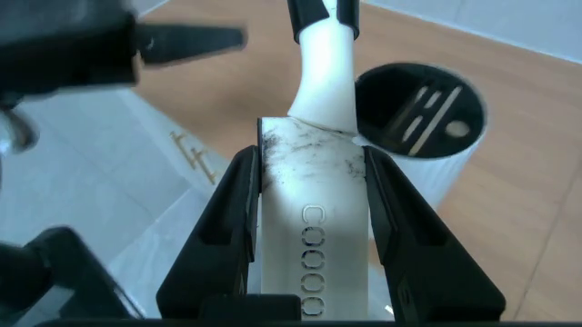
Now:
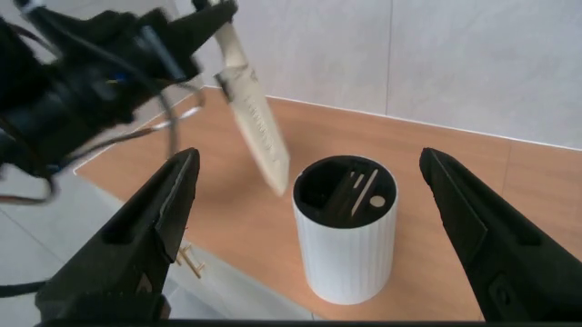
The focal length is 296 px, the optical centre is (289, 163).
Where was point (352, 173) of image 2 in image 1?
[424, 89]
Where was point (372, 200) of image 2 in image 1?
[450, 126]
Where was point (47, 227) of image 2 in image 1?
[56, 113]
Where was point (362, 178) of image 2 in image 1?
[438, 96]
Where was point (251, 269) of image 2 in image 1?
hidden
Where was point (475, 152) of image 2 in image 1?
[561, 83]
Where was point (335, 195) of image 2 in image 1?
[400, 114]
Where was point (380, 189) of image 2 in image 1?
[463, 113]
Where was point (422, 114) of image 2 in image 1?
[503, 27]
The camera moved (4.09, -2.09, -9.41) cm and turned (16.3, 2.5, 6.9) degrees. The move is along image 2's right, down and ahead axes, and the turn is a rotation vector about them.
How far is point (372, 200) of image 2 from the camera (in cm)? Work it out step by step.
Match in image 1: (450, 126)
Lens distortion: small
With the camera's turn undone = (450, 126) rotated by (-16.3, -2.5, -6.9) degrees = (433, 193)
Parallax in x = 433 - 372 = 61 px
Pixels from centre = 433 - 289 = 144 px
Depth = (focal length × move right - pixels from centre × move ahead) / parallax = (296 × 4.09 - 144 × (-9.41)) / 61 = (1210.64 - (-1355.04)) / 61 = 2565.68 / 61 = 42.1 cm
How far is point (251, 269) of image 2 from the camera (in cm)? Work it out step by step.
Match in image 1: hidden, so can't triangulate
Depth ≈ 57.9 cm
